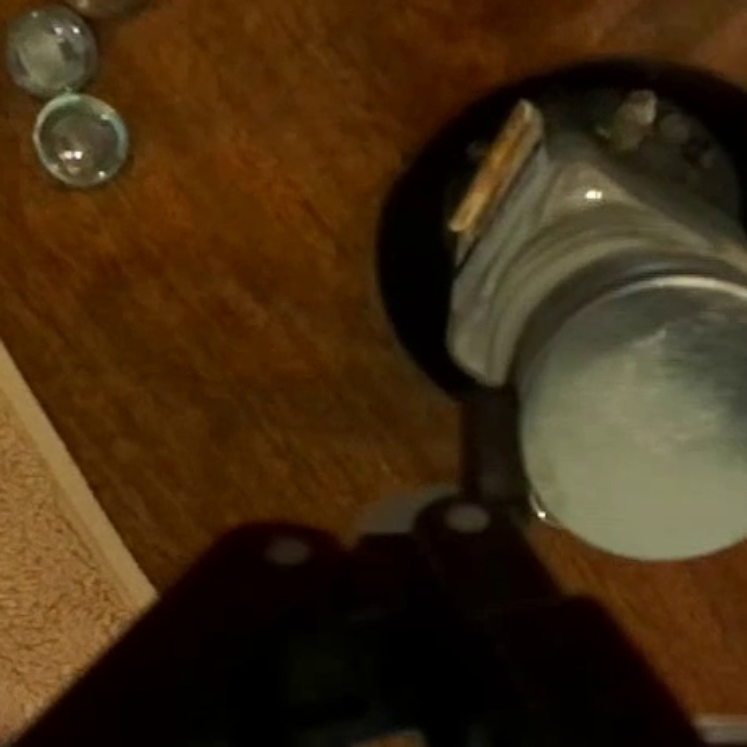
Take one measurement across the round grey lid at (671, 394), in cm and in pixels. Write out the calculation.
Physical span ≈ 4.1 cm
Opposite edges: (669, 273), (676, 559)
Apparent span = √((676 - 669)² + (559 - 273)²) = 286 px
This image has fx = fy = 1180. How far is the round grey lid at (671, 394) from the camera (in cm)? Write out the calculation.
Distance from the camera = focal length × physical span / apparent span = 1180 × 4.1 / 286 = 16.9 cm
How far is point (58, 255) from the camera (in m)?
0.282
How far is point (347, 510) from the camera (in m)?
0.305
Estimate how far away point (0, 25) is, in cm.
26.3
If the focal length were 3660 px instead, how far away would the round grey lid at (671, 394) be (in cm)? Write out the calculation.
Distance from the camera = focal length × physical span / apparent span = 3660 × 4.1 / 286 = 52.5 cm
